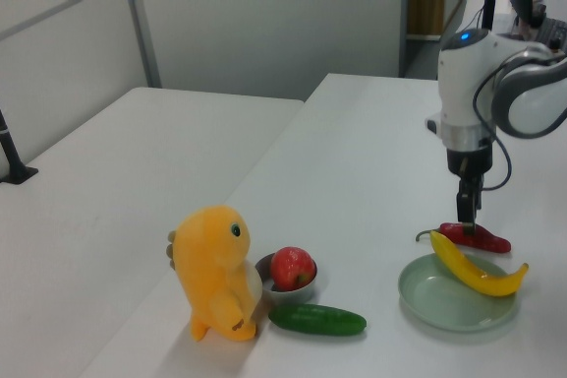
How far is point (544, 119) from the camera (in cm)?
83.4
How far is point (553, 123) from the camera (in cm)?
84.3
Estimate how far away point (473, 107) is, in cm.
93.9
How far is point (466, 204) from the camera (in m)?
1.018
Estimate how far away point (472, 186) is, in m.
1.027
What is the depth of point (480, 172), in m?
1.014
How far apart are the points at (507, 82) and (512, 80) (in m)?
0.009
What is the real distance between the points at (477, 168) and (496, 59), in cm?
18.4
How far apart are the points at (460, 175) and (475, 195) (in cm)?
5.4
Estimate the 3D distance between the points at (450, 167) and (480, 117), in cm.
11.5
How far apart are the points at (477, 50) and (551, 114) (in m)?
0.148
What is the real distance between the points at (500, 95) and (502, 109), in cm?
2.0
